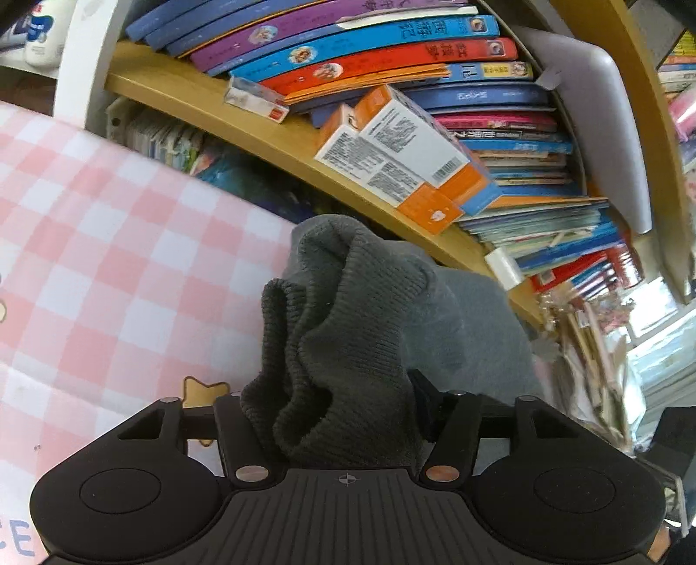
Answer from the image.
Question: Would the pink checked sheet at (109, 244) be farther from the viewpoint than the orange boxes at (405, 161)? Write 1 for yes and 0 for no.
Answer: 0

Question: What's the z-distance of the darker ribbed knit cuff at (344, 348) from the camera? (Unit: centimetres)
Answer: 10 centimetres

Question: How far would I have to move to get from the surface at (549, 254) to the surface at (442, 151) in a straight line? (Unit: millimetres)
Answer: 297 millimetres

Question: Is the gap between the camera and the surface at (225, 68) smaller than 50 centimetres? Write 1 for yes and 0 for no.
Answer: 1

